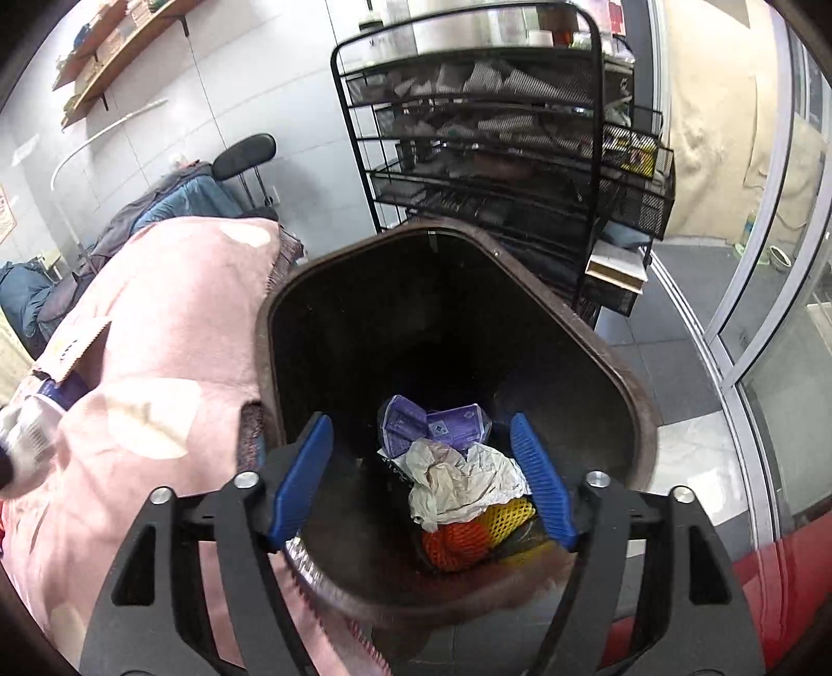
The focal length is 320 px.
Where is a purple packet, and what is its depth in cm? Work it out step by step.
Location: (466, 426)
Edges: (455, 408), (464, 451)
Apparent span = sqrt((464 - 455)^2 + (451 - 408)^2) = 44 px
Actual span ≈ 5.9 cm
Distance = focal length * actual span / apparent span = 320 * 5.9 / 44 = 42.9 cm
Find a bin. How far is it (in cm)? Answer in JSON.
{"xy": [426, 313], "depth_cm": 36.1}
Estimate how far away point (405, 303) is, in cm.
34.8
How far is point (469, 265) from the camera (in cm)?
29.1
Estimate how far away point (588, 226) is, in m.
0.373
